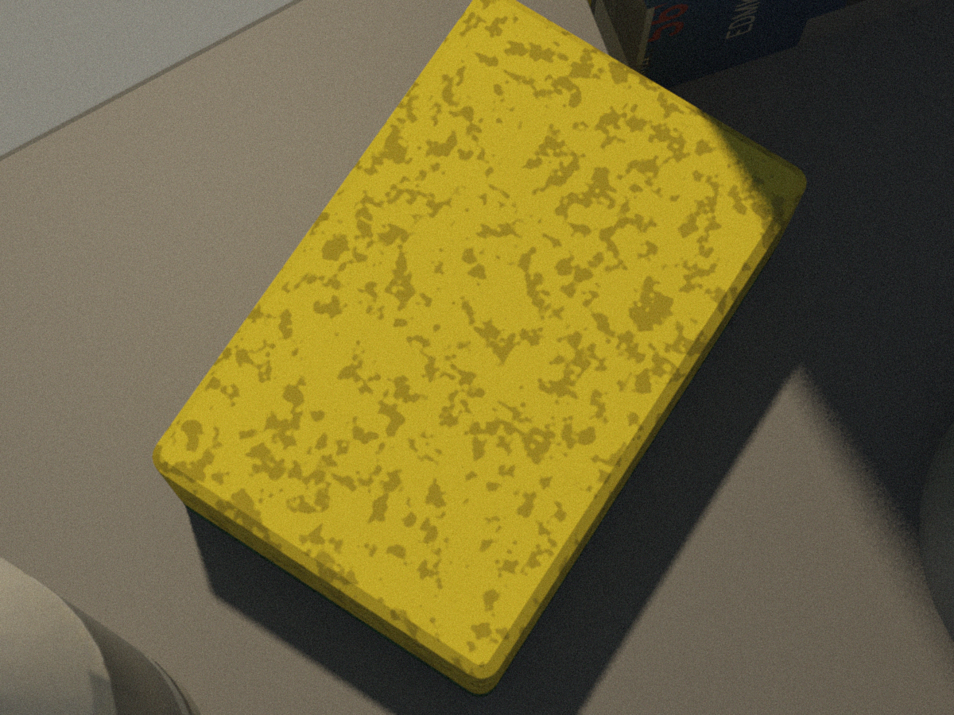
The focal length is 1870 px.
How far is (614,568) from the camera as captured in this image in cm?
36.1

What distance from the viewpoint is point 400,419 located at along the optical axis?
1.077 feet

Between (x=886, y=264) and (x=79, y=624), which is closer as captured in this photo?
(x=79, y=624)

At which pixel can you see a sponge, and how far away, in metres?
(480,339), 0.332 metres

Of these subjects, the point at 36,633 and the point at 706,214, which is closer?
the point at 36,633

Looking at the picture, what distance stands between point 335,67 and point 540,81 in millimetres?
60

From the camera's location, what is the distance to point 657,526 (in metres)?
0.363

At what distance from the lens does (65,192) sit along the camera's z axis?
381 millimetres

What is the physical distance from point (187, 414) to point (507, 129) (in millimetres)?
78

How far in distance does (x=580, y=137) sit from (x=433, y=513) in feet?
0.245

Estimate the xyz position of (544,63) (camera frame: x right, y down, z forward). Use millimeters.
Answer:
(12, -54, 346)

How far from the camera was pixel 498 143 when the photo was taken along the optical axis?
0.342 m

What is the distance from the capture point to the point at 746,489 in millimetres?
365

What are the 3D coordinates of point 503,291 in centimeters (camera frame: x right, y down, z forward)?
(0.5, -1.2, 33.5)

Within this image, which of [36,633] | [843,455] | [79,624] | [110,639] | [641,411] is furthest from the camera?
[843,455]

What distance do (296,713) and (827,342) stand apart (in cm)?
12.7

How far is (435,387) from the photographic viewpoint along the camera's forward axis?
1.083 feet

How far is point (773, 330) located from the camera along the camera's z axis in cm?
37.4
